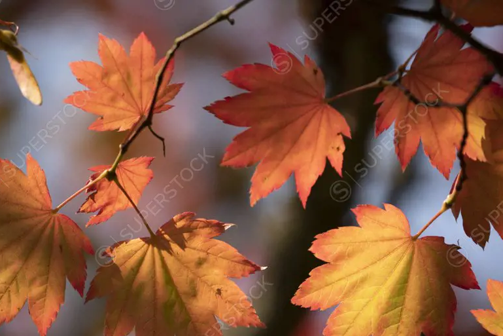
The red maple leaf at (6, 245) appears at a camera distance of 25.9 centimeters.
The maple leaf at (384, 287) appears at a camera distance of 26.2 centimeters.
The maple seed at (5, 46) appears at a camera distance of 20.2 centimeters.
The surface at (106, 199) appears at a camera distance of 25.4 centimeters.
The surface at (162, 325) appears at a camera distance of 25.5 centimeters.
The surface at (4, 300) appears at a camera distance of 25.0 centimeters.
